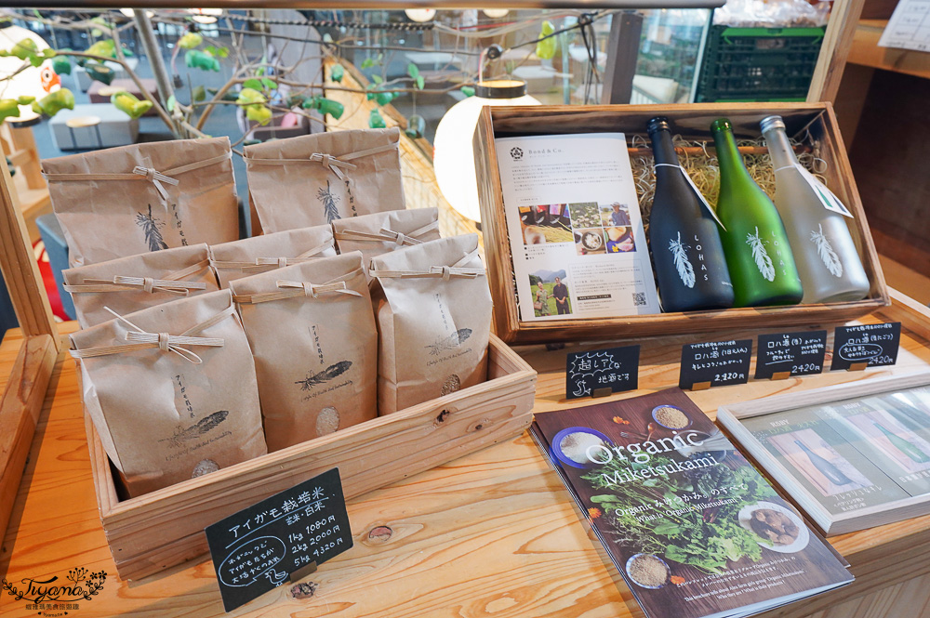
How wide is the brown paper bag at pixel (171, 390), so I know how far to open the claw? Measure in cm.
About 17 centimeters, judging by the image.

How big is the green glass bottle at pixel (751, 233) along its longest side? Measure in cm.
Around 30 centimeters, longest side.

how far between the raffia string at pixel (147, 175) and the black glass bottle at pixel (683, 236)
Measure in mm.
About 741 millimeters, straight-line.

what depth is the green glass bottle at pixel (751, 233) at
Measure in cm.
Estimated at 108 centimeters.

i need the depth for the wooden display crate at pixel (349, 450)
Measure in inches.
It's about 30 inches away.

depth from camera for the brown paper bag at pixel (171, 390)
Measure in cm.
Maybe 69 centimeters.

